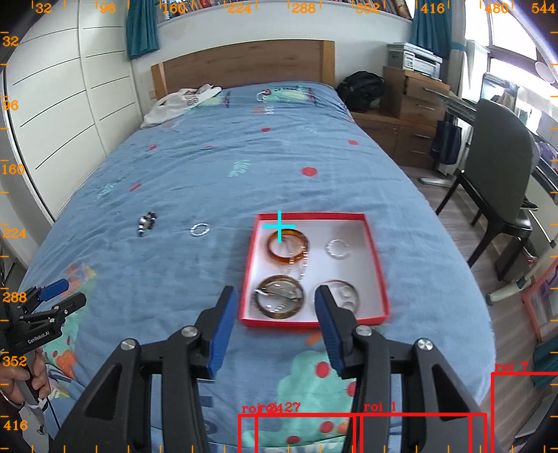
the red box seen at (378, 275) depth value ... 30 centimeters
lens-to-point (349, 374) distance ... 6 centimeters
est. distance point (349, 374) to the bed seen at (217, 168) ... 64 centimeters
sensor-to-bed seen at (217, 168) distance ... 61 centimeters
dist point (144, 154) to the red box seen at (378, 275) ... 98 centimeters
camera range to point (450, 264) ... 32 centimeters
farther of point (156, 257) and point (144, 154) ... Point (144, 154)
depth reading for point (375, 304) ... 29 centimeters
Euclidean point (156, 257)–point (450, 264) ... 60 centimeters
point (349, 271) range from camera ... 34 centimeters
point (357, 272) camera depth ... 34 centimeters
